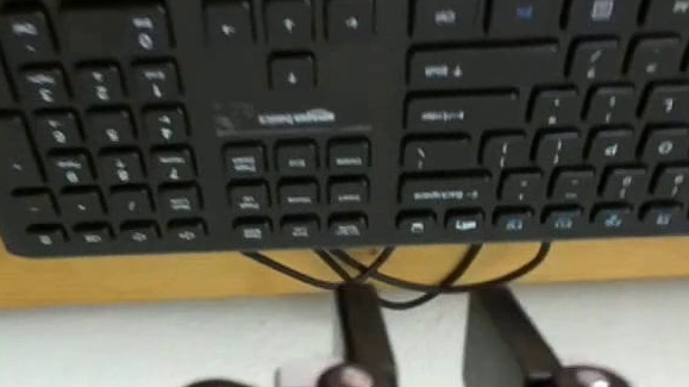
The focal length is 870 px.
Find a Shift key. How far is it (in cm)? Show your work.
Pixel: (499, 66)
Edges: (410, 72), (561, 62)
Span in the image = √((561 − 410)² + (72 − 62)²) = 151 px
Actual span ≈ 4.9 cm
Depth = focal length × actual span ÷ span in the image = 870 × 4.9 ÷ 151 = 28.2 cm
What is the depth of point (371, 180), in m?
0.33
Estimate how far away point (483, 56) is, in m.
0.28
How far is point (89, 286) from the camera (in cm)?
43.5
